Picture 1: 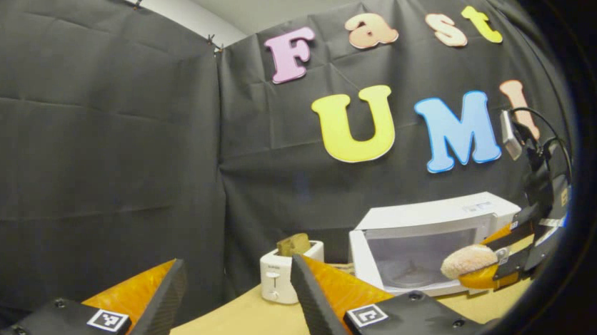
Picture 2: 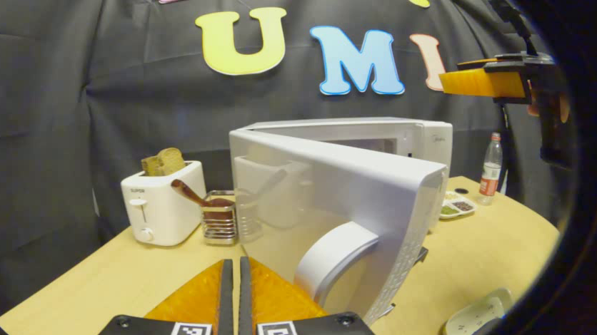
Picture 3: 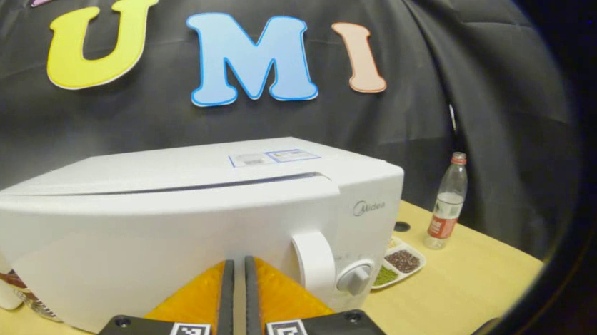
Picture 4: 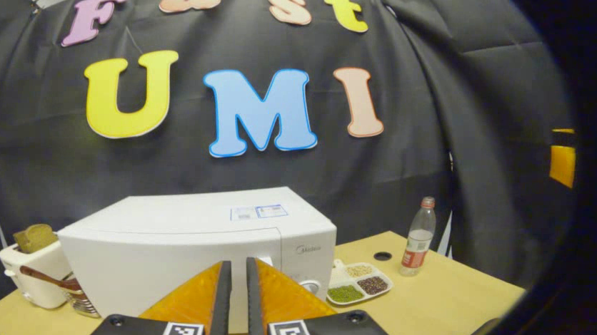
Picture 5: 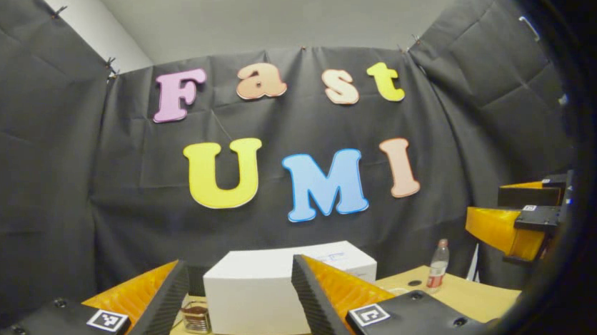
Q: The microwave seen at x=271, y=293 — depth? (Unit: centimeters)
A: Estimated at 48.5 cm.
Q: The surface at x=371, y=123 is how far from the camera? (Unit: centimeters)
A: Roughly 115.9 cm from the viewpoint.
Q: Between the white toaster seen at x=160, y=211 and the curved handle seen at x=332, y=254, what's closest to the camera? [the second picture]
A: The curved handle, by the look of it.
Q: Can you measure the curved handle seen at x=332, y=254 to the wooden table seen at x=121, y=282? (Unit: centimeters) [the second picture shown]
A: Best guess: 39.8 cm.
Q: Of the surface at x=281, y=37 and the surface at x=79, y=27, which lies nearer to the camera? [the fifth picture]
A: The surface at x=79, y=27 is nearer the lens.
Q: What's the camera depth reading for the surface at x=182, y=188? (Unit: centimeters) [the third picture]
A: The surface at x=182, y=188 sits about 14.4 cm away.
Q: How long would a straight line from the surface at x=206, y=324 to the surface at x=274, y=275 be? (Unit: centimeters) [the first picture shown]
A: Approximately 24.9 cm.
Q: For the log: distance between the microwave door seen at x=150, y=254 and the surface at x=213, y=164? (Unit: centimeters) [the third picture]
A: Estimated: 11.9 cm.
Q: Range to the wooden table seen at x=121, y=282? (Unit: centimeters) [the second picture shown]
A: Approximately 26.7 cm.
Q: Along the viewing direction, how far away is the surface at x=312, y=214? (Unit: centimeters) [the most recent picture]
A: Close to 97.3 cm.
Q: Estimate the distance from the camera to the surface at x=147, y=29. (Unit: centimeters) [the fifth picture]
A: The depth is 182.8 cm.
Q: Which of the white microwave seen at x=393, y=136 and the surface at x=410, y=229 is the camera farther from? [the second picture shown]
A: The white microwave seen at x=393, y=136 is further away.
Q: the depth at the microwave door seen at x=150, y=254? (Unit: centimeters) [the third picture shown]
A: Close to 12.2 cm.
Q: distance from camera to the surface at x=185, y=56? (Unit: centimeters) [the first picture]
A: The surface at x=185, y=56 sits about 101.3 cm away.
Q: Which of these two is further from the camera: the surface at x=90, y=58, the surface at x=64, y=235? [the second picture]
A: It would be the surface at x=90, y=58.
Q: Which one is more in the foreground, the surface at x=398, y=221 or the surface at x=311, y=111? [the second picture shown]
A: The surface at x=398, y=221 sits closer.
